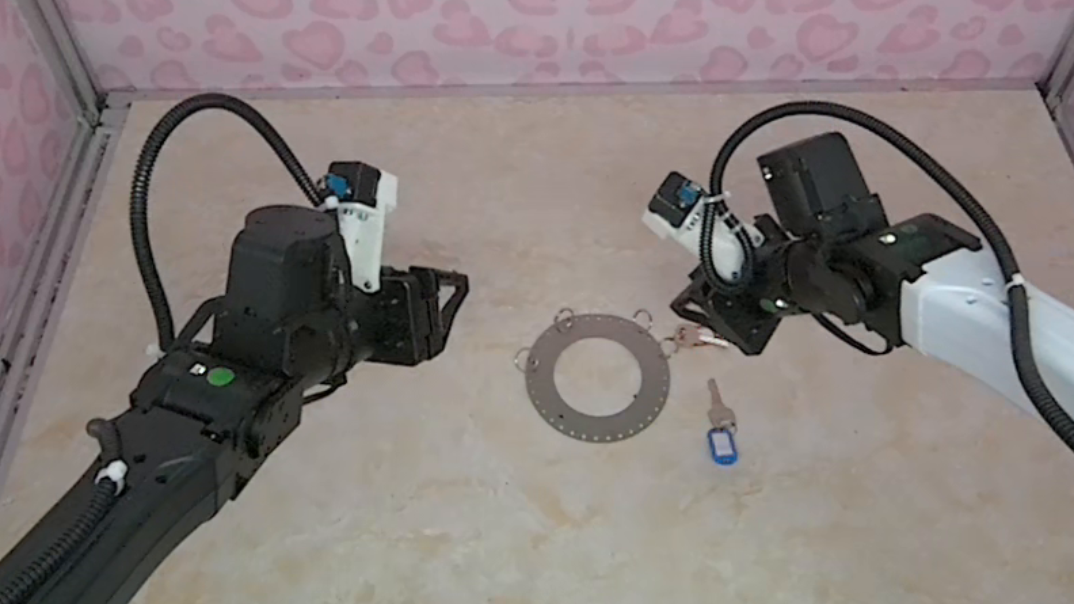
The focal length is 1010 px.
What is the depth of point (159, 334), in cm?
63.7
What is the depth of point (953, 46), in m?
1.217
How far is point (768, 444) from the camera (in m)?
0.938
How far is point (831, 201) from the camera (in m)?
0.699
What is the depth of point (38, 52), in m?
1.166
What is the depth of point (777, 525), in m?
0.894
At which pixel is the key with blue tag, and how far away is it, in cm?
(723, 449), 92.9 cm
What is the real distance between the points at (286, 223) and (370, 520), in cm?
37.8
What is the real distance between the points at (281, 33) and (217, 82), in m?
0.119
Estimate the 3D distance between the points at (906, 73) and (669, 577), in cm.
70.0
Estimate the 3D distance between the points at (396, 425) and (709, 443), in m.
0.294
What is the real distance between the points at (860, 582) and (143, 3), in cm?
94.9
